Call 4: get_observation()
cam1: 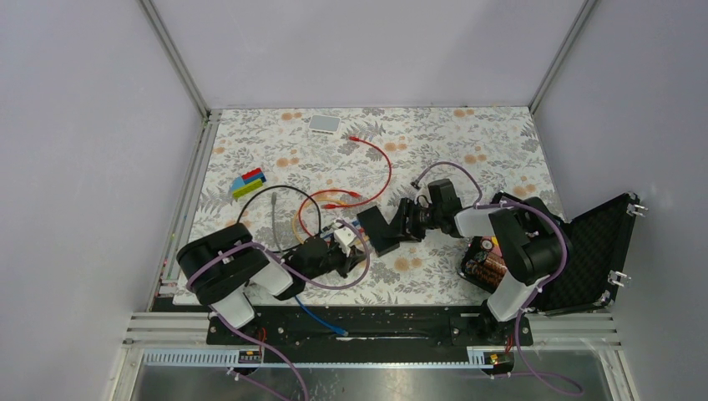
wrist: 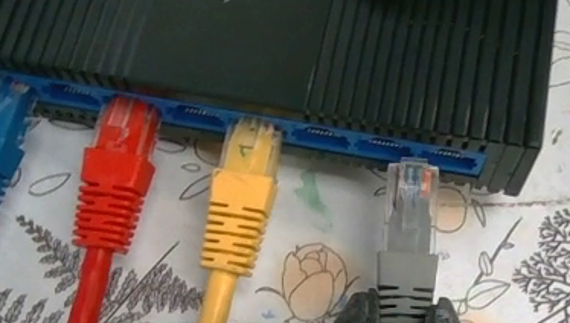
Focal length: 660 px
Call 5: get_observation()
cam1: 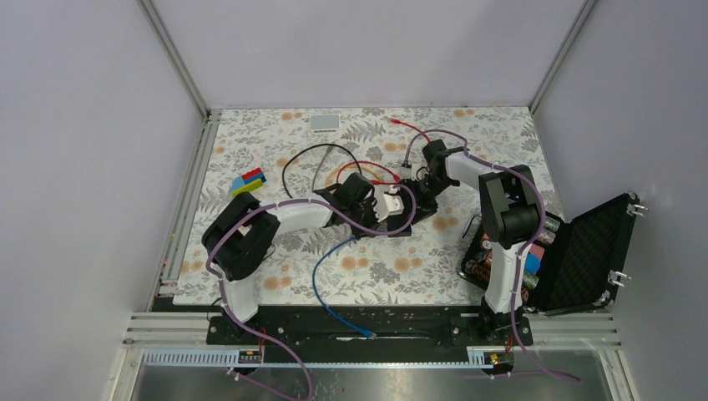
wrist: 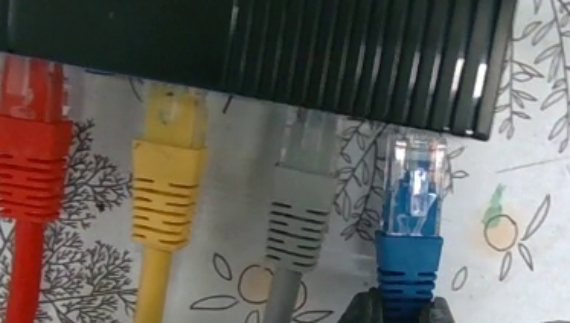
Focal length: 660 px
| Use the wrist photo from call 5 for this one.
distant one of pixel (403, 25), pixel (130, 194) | pixel (130, 194) |
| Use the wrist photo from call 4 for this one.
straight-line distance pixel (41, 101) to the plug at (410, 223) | 3.6 inches |
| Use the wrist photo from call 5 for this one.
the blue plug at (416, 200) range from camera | 5.3 inches |
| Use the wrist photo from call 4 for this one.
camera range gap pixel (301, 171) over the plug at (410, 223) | 1.2 inches |
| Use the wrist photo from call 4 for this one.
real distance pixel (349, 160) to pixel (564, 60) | 2.9 inches |
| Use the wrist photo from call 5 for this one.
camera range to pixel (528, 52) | 5.6 inches |
